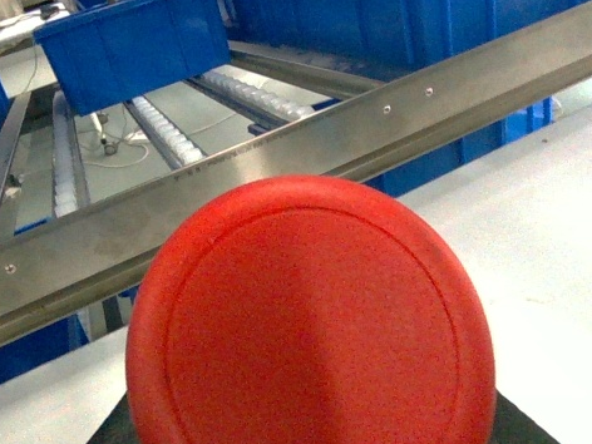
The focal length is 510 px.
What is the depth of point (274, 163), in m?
0.522
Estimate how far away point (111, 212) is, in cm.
47.3
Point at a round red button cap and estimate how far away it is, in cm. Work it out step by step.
Pixel: (310, 325)
Edge pixels: (133, 318), (484, 318)
Size in pixels = 484 - 133 = 351 px
True size ≈ 4.7 cm
Distance from the camera = focal length × true size / size in pixels = 510 × 4.7 / 351 = 6.8 cm
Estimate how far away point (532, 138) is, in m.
0.703
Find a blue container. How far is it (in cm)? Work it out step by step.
Pixel: (114, 53)
Edge pixels: (56, 72), (220, 17)
Size in pixels = √((220 - 56)² + (72 - 17)²) = 173 px
True size ≈ 31.5 cm
Distance from the camera = focal length × true size / size in pixels = 510 × 31.5 / 173 = 92.9 cm
